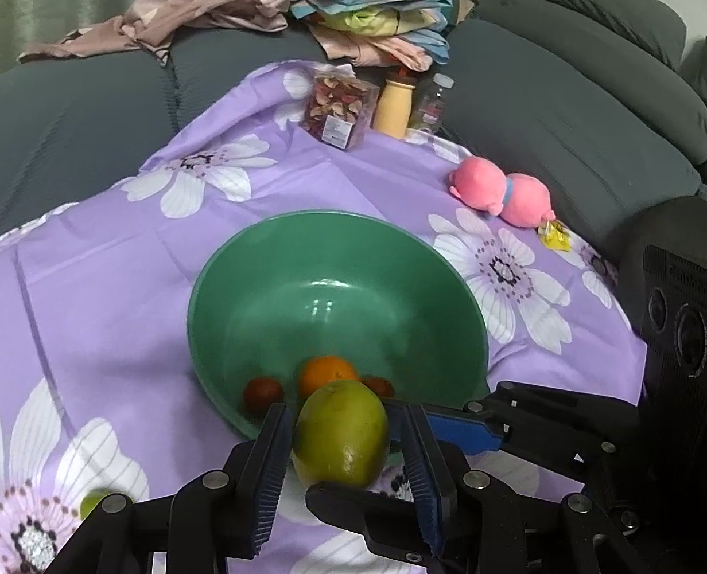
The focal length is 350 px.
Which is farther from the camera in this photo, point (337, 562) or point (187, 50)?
point (187, 50)

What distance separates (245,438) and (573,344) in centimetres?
39.0

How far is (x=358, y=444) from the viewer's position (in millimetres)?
103

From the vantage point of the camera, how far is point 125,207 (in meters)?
0.361

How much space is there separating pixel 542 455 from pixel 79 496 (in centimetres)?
27.8

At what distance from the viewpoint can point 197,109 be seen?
0.455 m

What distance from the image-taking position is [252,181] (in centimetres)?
41.3

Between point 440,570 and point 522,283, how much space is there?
0.430 meters

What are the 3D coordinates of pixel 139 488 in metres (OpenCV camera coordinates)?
(-0.146, 0.132, 0.178)

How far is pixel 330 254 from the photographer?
31.2 cm

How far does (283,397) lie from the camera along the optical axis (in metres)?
0.248

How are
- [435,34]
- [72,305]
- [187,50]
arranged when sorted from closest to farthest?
[72,305] → [187,50] → [435,34]

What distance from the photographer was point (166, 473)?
0.608ft

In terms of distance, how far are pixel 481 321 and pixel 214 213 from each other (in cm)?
29.5

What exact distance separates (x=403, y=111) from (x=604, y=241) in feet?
1.519

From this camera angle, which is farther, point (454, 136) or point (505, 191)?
point (454, 136)

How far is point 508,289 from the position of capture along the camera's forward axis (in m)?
0.417

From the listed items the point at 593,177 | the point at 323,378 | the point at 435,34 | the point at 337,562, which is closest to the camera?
the point at 337,562

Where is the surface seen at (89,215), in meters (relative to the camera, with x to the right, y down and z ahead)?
(-0.325, -0.097, 0.343)

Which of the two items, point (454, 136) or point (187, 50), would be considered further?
point (454, 136)

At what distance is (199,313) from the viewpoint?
0.697 feet

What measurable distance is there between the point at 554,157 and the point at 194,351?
680 mm

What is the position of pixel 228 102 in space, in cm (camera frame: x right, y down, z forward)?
(-18.4, -27.9, 45.4)
